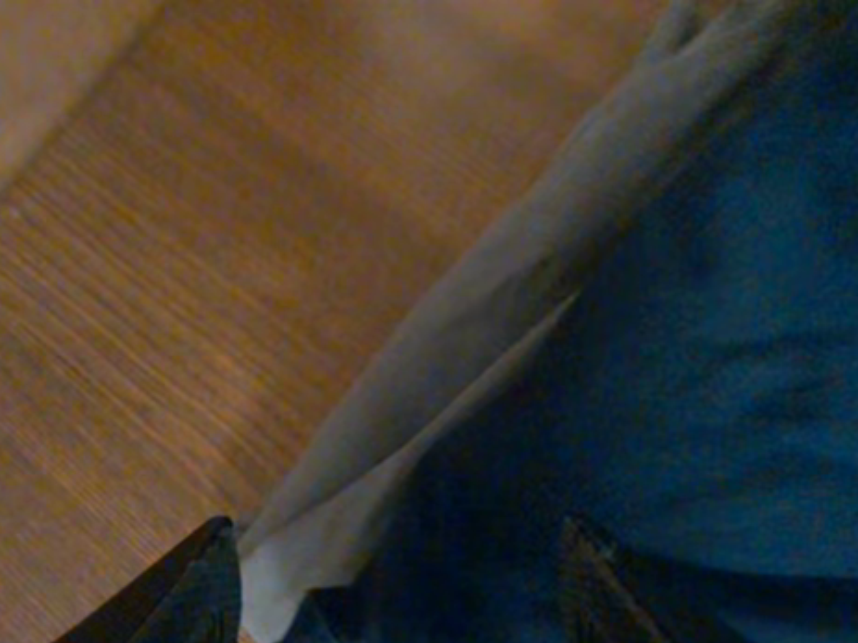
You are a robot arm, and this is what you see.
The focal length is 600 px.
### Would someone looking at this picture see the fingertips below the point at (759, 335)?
yes

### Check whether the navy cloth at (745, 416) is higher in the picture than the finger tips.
yes

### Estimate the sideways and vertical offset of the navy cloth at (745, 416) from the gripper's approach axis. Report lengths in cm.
9.5 cm to the right and 2.1 cm down

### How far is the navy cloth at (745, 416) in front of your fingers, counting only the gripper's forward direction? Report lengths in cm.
6.9 cm

